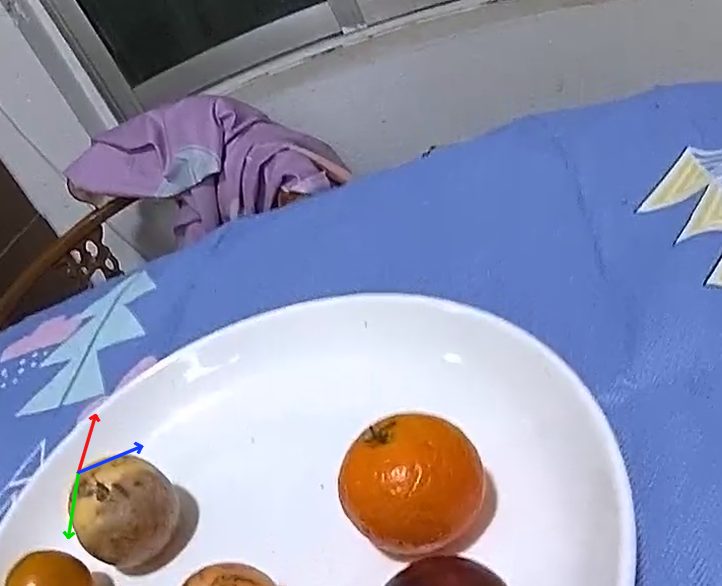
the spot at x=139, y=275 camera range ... 48.7 centimeters
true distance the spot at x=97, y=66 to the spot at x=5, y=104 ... 22.7 centimeters
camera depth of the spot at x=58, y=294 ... 114.5 centimeters
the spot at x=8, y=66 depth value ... 115.8 centimeters
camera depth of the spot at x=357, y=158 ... 129.2 centimeters
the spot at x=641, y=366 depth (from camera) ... 23.5 centimeters
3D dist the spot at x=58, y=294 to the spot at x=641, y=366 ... 115.3 centimeters
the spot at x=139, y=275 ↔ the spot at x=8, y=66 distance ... 101.6 centimeters
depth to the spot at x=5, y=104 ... 120.6 centimeters
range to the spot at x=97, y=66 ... 130.9 centimeters
